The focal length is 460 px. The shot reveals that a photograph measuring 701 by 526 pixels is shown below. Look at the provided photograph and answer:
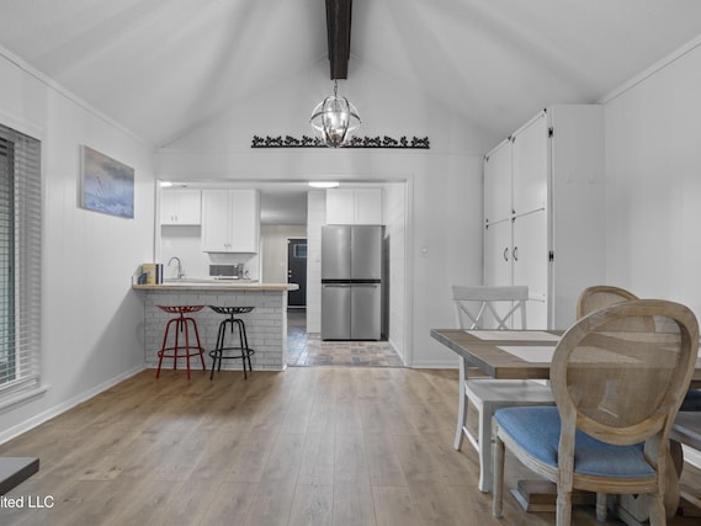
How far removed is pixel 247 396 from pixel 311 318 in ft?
11.9

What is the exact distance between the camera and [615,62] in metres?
2.99

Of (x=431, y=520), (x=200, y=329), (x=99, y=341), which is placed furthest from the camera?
(x=200, y=329)

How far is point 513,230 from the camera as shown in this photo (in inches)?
160

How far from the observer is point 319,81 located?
15.8ft

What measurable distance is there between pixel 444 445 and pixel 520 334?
833 mm

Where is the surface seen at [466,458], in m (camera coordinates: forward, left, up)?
(2.50, -0.63, -1.07)

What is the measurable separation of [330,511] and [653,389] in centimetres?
131

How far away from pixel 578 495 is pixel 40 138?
12.1ft

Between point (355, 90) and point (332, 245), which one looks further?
point (332, 245)

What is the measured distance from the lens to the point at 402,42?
408cm

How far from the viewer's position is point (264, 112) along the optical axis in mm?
4773

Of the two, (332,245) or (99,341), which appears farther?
(332,245)

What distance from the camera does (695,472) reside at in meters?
2.43

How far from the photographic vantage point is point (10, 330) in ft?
9.28

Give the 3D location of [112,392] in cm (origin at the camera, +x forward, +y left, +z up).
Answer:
(372, 197, -107)

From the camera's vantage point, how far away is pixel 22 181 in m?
2.90

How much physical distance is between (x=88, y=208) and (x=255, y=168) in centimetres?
174

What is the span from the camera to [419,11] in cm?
355

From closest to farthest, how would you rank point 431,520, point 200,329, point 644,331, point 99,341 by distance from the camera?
point 644,331 < point 431,520 < point 99,341 < point 200,329

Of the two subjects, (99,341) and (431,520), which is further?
(99,341)

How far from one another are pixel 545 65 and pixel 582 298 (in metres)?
1.89

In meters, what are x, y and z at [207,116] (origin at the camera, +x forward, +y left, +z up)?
(4.72, 1.49, 1.53)
